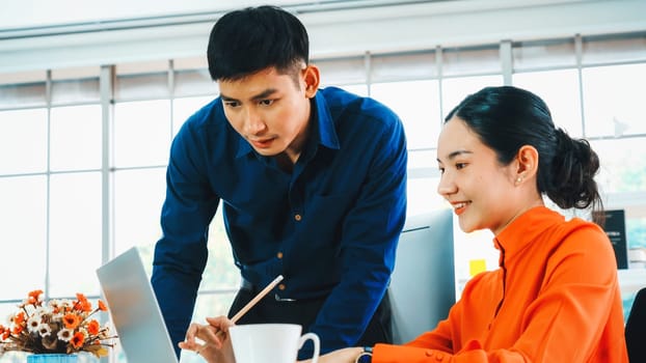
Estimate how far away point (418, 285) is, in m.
1.729
